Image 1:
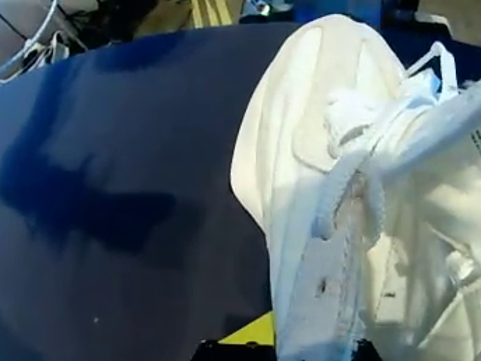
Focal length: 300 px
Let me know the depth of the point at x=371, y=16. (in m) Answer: Approx. 0.600 m
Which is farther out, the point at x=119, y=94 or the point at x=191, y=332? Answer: The point at x=119, y=94
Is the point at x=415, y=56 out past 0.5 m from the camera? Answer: No
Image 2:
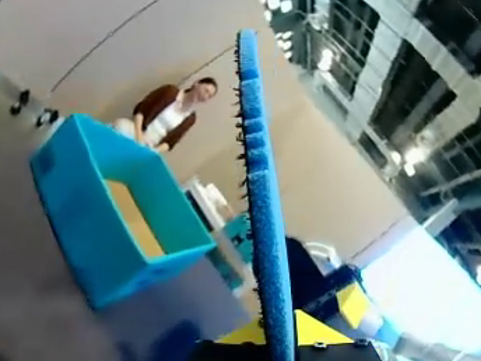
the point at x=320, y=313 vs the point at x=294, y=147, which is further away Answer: The point at x=294, y=147
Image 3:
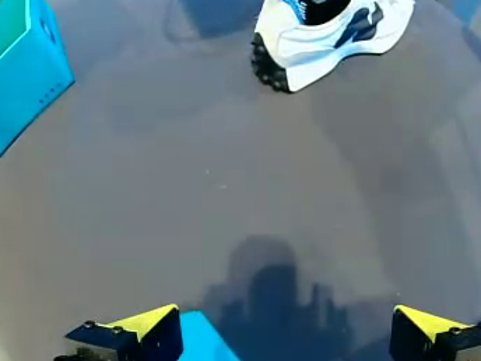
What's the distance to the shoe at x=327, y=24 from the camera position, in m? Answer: Approx. 0.289 m
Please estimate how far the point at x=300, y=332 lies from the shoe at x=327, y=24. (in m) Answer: Approx. 0.333 m
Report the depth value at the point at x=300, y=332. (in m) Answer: Approx. 0.267 m
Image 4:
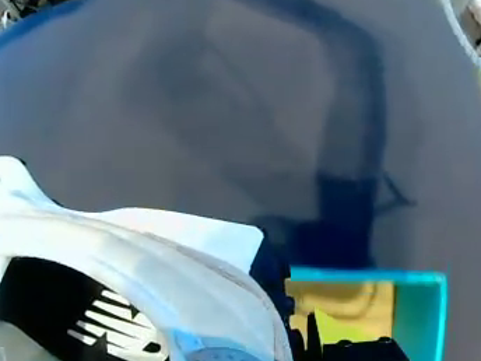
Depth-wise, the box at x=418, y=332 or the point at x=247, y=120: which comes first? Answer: The box at x=418, y=332
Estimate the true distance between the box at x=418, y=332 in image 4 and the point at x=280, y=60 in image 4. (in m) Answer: Approx. 0.494 m
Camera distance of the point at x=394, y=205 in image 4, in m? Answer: Approx. 0.422 m
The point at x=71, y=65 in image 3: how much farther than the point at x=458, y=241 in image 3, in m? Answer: Approx. 0.176 m
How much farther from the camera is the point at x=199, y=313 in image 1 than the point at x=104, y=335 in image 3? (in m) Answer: 0.180 m
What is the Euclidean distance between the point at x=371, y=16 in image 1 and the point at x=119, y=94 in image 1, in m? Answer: Approx. 0.602 m
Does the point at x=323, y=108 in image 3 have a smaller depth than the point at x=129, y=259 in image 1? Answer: No
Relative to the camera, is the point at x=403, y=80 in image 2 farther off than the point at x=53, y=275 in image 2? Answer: Yes
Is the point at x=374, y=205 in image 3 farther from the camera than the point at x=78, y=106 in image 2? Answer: No
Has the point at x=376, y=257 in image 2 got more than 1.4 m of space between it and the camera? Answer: Yes
